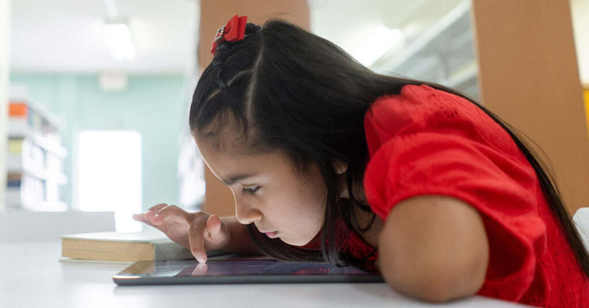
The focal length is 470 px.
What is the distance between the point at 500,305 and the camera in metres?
0.30

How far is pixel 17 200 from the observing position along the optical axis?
12.6 ft

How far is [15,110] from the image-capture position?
392 cm

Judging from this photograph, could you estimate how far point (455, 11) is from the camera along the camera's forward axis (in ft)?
9.45

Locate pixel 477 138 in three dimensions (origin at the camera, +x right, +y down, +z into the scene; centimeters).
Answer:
(19, -2, 48)

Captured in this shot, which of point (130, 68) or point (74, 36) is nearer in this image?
point (74, 36)

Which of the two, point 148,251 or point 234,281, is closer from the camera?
point 234,281

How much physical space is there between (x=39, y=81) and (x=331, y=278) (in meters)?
7.01

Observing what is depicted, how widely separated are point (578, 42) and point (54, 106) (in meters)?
6.17

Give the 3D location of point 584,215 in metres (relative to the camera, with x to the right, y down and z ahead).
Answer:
(0.46, 0.10, 0.74)

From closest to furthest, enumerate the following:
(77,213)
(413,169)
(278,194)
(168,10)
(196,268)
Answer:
(413,169) → (196,268) → (278,194) → (77,213) → (168,10)

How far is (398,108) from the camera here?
46 centimetres

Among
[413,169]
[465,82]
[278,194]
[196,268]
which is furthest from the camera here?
[465,82]

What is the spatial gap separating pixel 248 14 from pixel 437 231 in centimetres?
108

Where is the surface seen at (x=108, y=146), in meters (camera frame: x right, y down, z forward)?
(-2.64, -0.11, 6.66)

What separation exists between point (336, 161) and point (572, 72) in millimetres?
835

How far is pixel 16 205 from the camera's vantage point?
12.6ft

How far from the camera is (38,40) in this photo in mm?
5285

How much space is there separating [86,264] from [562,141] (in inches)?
41.4

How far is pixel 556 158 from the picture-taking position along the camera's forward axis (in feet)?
3.62

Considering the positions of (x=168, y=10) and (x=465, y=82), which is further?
(x=168, y=10)

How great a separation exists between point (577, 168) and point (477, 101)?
63 centimetres

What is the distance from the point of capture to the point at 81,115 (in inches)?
257
